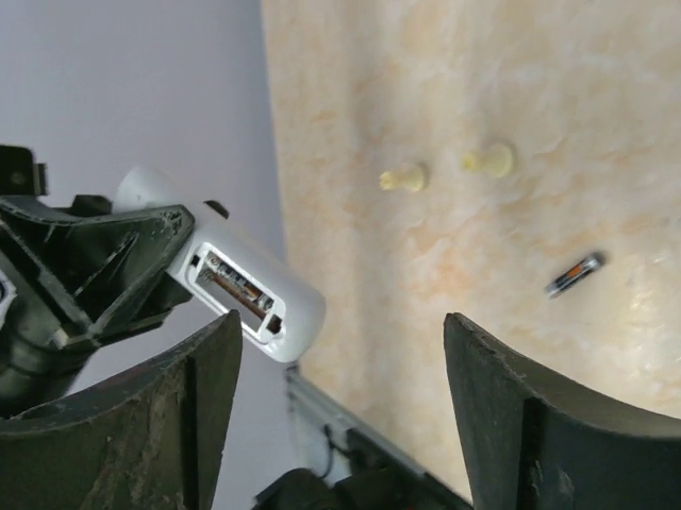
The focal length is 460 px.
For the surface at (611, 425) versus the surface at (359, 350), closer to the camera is the surface at (611, 425).
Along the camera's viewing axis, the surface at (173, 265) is 0.251 m out.
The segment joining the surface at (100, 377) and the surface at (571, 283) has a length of 0.608 m.
